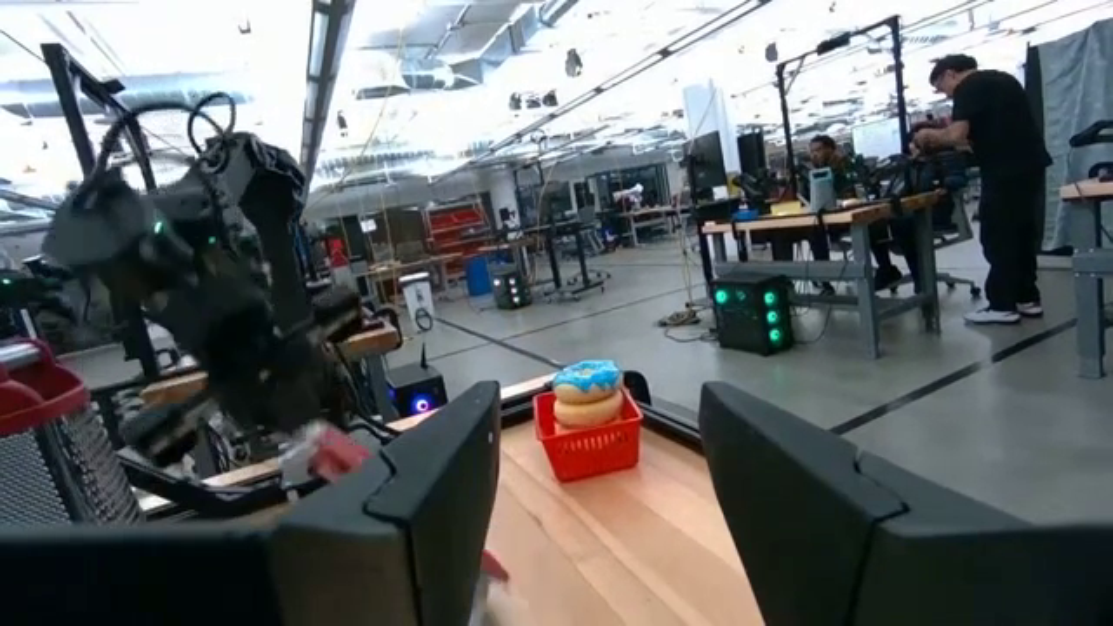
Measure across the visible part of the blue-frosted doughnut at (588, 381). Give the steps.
Actual size ≈ 7.6 cm
Opposite edges: (553, 381), (619, 381)
Size in the image = 619 − 553 = 66 px
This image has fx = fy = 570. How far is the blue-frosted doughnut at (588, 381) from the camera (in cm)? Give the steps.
Distance = focal length × actual size / size in the image = 570 × 7.6 / 66 = 65.6 cm
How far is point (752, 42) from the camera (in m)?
4.904
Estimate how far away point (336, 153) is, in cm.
510.1
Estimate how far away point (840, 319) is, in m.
3.714
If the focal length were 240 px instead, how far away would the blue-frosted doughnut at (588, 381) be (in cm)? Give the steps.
Distance = focal length × actual size / size in the image = 240 × 7.6 / 66 = 27.6 cm
